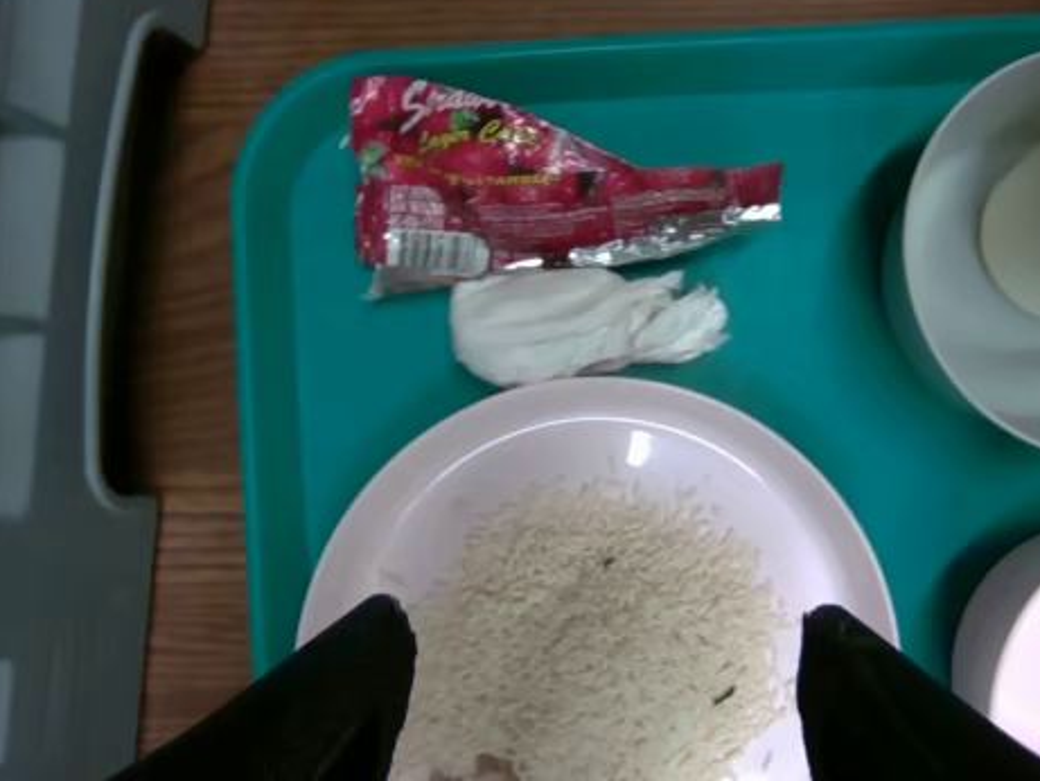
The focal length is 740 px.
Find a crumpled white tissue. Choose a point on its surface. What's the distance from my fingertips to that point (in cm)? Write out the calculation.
Where the fingertips would meet: pixel (601, 636), depth ≈ 9.5 cm
Crumpled white tissue: pixel (585, 326), depth ≈ 22.0 cm
Ahead = object depth − fingertip depth = 22.0 − 9.5 = 12.5 cm
Right of the fingertips ≈ -0.6 cm
Down from the fingertips ≈ -4.9 cm
Distance = √(ahead² + right² + down²) = √(12.5² + (-0.6)² + (-4.9)²) = 13.4 cm
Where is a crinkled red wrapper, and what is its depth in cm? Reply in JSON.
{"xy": [540, 195], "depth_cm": 21.8}
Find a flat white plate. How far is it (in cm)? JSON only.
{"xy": [598, 427], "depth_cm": 23.2}
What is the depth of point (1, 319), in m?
0.182
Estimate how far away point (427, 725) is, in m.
0.235
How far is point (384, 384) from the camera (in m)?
0.247
